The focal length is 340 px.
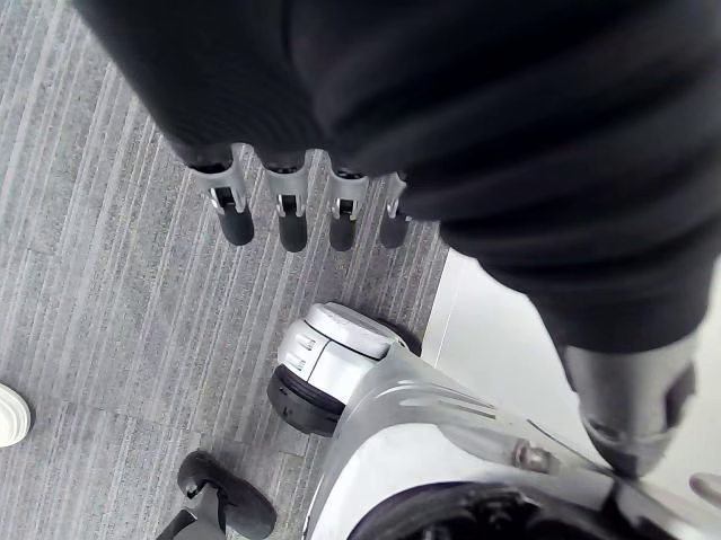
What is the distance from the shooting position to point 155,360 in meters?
0.557

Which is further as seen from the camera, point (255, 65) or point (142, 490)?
point (142, 490)

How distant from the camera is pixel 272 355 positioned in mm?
578

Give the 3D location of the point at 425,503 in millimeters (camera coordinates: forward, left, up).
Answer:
(73, -14, -51)

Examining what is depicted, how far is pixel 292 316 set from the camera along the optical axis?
1.908 ft

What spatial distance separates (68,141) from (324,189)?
0.394 m

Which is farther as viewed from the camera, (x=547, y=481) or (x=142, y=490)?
(x=142, y=490)

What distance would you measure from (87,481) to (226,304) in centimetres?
35.8

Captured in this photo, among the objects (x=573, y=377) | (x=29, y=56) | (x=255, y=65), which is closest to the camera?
(x=255, y=65)

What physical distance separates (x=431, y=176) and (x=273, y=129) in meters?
0.035

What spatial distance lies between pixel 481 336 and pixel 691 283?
15.77 inches

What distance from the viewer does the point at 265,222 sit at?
575mm

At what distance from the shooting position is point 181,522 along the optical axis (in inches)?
16.44

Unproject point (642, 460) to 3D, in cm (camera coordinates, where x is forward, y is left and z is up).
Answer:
(10.9, -9.5, -6.4)

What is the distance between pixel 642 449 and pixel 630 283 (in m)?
0.079

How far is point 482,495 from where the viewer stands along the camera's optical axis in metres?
0.071

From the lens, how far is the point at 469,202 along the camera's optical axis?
6.3cm

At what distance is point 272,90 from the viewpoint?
6.2cm

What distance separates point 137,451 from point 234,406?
0.543 ft

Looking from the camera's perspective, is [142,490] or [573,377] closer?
[573,377]

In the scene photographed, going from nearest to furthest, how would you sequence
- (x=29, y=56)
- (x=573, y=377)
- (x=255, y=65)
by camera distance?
(x=255, y=65), (x=573, y=377), (x=29, y=56)

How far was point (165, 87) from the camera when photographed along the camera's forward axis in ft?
0.207

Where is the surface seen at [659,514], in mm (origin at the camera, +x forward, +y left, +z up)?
(69, -64, -53)
